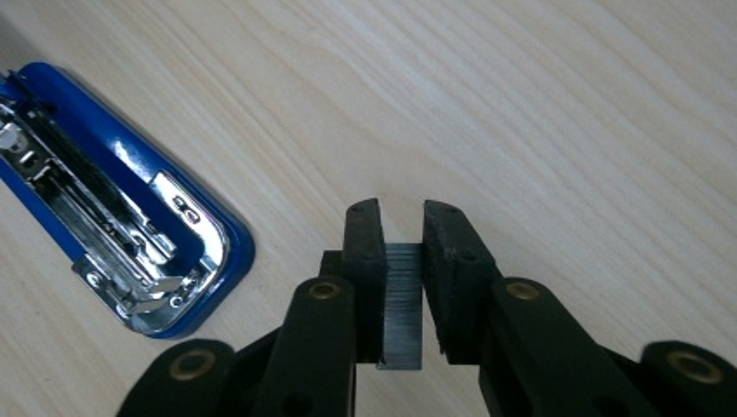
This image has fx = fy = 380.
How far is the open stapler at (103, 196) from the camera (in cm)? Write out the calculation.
Actual span ~ 5.4 cm
Edge pixels: (60, 244), (152, 144)
Span in pixels = sqrt((152 - 60)**2 + (244 - 144)**2) = 136 px
Depth = focal length * actual span / span in pixels = 380 * 5.4 / 136 = 15.1 cm
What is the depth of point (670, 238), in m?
0.149
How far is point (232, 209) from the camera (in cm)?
16.2
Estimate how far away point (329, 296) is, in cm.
7.1
